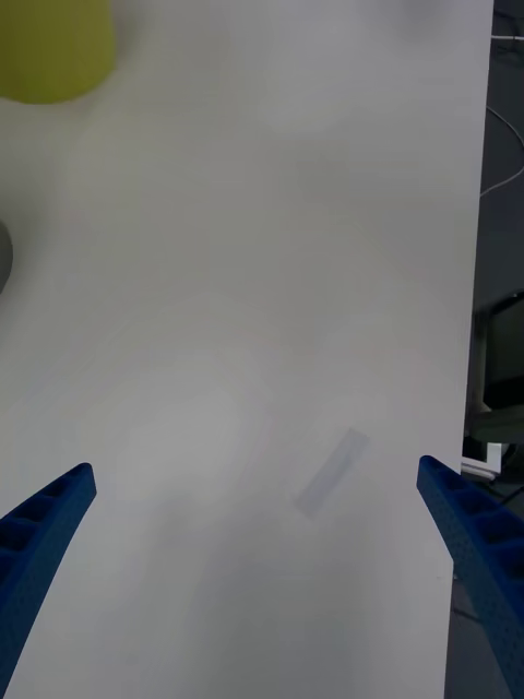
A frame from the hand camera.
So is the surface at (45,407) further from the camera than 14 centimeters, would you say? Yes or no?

yes

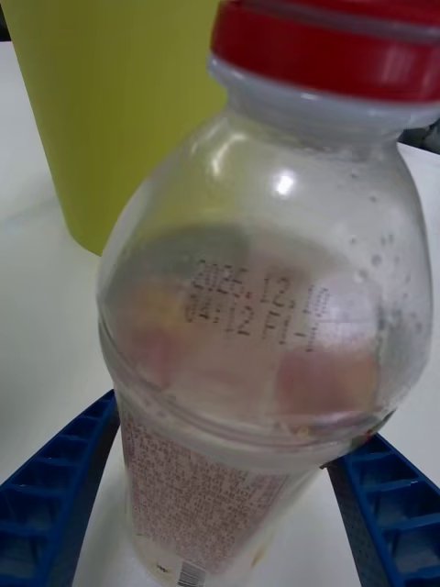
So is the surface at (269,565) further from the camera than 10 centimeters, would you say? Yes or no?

yes

